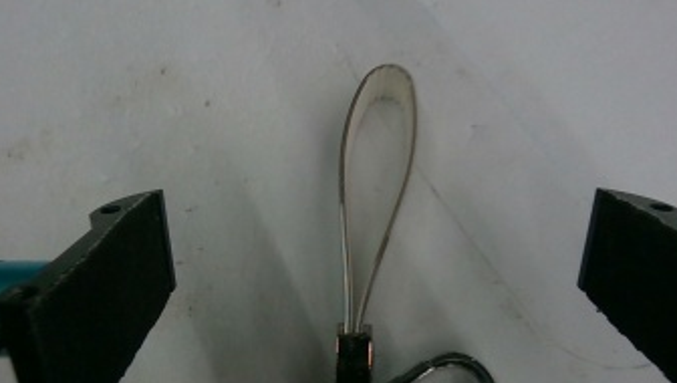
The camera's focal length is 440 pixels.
Input: Can you tell how far point (158, 150) is from the camera? Roughly is fine. Reply in plain English.
Output: Measured from the camera, point (158, 150) is 137 millimeters away.
Input: Can you tell how far point (607, 259) is from the camera? Roughly is fine. Reply in plain English.
Output: Measured from the camera, point (607, 259) is 86 millimeters away.
Input: Can you tell how far point (603, 158) is from the camera? Roughly is fine. Reply in plain English.
Output: Measured from the camera, point (603, 158) is 135 millimeters away.
Input: Can you tell how far point (571, 267) is from the camera? Roughly is fine. Reply in plain English.
Output: Measured from the camera, point (571, 267) is 126 millimeters away.
Input: Can you tell how far point (405, 287) is from the camera? Roughly is fine. Reply in plain English.
Output: Measured from the camera, point (405, 287) is 124 millimeters away.
Input: Can you tell how far point (279, 134) is from the camera? Roughly is fine. Reply in plain English.
Output: Measured from the camera, point (279, 134) is 138 millimeters away.
Input: the camera and point (262, 89) more than 320 millimeters apart? Answer yes or no.
Output: No
Input: For the log: distance between point (262, 89) and point (158, 150)? Roughly is fine. Reply in plain English.
Output: Taking depth into account, point (262, 89) and point (158, 150) are 38 millimeters apart.
